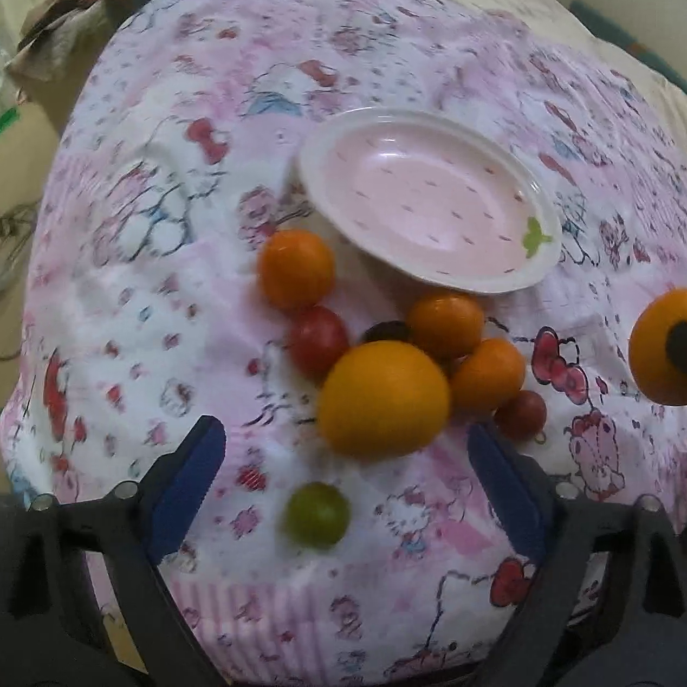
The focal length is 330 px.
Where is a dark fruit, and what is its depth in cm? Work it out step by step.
Position in the image: (386, 331)
Endpoints: (364, 331), (409, 331)
Span in pixels = 409 - 364 = 45 px
Physical span: about 2.5 cm
Distance = focal length * physical span / span in pixels = 330 * 2.5 / 45 = 18.3 cm
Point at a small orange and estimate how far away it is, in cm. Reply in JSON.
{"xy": [487, 376], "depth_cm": 15.8}
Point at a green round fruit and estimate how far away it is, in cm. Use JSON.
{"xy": [318, 515], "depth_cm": 12.8}
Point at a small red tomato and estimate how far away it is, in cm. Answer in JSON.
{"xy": [521, 415], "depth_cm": 16.1}
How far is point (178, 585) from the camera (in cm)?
11.3
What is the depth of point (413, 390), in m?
0.130
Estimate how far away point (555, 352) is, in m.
0.192
